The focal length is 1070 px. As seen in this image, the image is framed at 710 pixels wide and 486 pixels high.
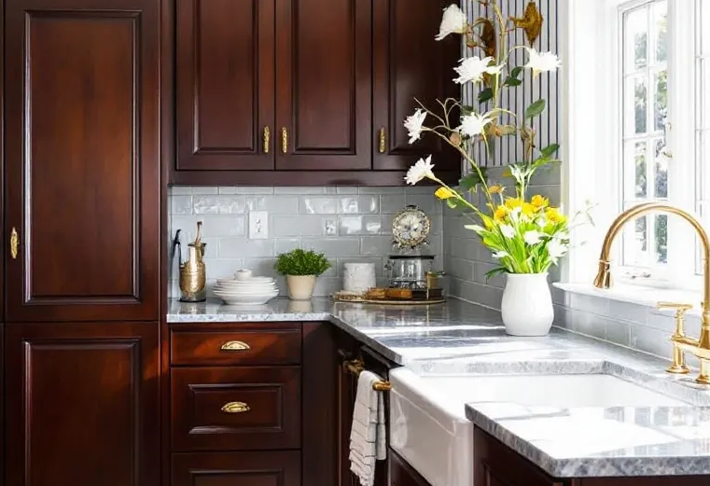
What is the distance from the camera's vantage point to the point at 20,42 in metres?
3.66

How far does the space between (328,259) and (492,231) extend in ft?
4.89

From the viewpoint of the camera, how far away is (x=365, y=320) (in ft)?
11.5

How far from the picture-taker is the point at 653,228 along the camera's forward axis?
3088 mm

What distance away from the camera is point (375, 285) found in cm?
440

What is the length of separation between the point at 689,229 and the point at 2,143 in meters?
2.26

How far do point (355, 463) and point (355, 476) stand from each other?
1.55 feet

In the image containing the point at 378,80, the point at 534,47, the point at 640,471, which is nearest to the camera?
the point at 640,471

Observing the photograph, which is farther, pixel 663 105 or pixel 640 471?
pixel 663 105

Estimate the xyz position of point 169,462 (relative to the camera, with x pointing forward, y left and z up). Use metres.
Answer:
(3.79, 0.65, -0.77)

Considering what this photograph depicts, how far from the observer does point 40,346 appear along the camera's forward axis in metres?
3.71

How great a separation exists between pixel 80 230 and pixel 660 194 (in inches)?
76.2

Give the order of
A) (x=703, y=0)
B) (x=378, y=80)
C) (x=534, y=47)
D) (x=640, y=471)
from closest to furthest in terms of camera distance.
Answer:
1. (x=640, y=471)
2. (x=703, y=0)
3. (x=534, y=47)
4. (x=378, y=80)

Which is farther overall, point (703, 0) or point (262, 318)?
point (262, 318)

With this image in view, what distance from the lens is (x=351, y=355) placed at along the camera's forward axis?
350 centimetres

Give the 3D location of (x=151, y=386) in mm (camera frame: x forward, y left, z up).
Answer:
(3753, 711, -502)

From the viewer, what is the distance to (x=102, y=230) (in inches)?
146

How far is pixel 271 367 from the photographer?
150 inches

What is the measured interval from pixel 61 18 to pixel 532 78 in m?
1.63

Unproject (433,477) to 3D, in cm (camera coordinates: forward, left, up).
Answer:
(235, -17, -50)

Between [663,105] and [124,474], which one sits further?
[124,474]

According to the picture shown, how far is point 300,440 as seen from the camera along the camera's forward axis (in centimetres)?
384

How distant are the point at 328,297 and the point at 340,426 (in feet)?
2.78
